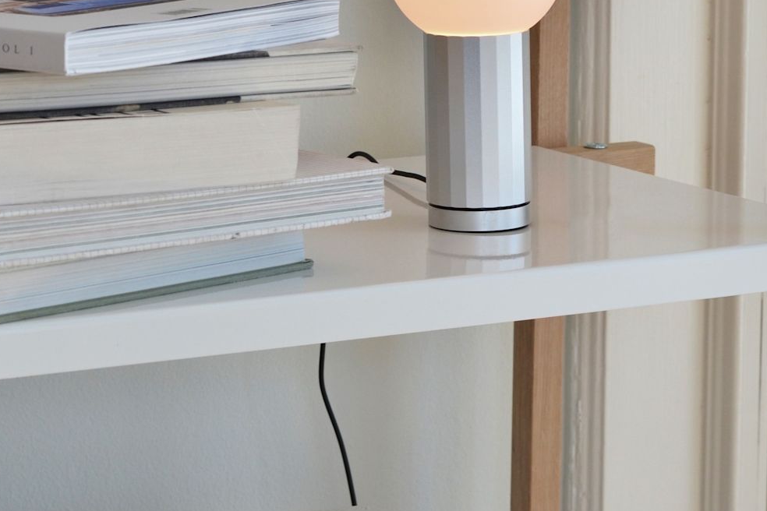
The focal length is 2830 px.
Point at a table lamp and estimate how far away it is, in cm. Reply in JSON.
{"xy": [476, 29], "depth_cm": 151.3}
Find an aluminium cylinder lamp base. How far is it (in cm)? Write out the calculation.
Position in the image: (478, 132)
Edges: (476, 37), (479, 234)
Span in pixels = √((479 - 476)² + (234 - 37)²) = 197 px
Physical span ≈ 10.6 cm
Depth = focal length × physical span / span in pixels = 2830 × 10.6 / 197 = 152.3 cm
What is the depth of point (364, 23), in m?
1.75
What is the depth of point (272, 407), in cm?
175.1
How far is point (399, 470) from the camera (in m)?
1.79
